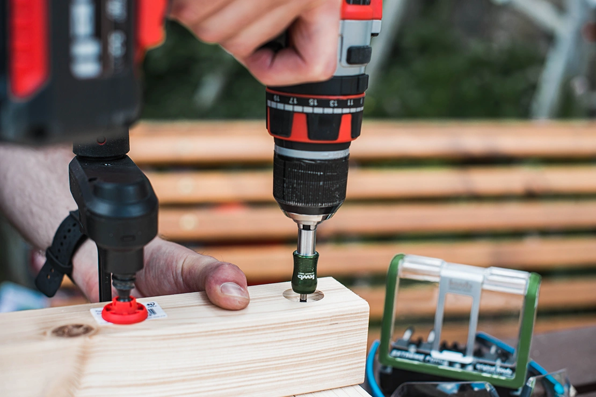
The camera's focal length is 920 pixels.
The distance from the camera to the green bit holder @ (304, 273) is 55.4 centimetres.
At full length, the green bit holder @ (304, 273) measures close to 2.3 centimetres.
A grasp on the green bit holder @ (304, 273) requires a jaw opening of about 1.4 centimetres.
